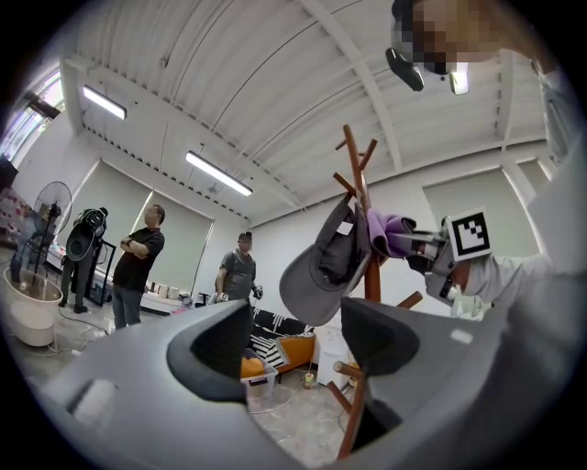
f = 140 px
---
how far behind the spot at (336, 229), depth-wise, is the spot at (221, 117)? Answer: 1.02 m
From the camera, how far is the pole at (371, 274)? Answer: 0.24 m
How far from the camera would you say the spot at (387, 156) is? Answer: 1.59 m
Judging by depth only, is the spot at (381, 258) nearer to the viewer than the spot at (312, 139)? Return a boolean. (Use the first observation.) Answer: true
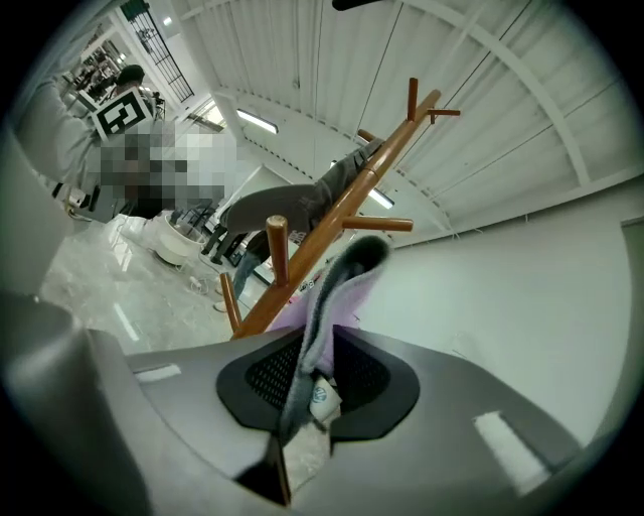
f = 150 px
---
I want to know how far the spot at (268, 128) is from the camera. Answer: 2.18 m
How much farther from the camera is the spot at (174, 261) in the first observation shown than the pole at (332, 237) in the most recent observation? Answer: 2.29 m
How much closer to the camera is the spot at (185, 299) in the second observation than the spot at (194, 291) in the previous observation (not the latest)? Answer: 1.43 m
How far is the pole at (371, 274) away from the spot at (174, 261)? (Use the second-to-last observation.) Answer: 3.68 m
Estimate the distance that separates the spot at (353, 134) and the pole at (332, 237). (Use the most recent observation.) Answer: 2.34 m
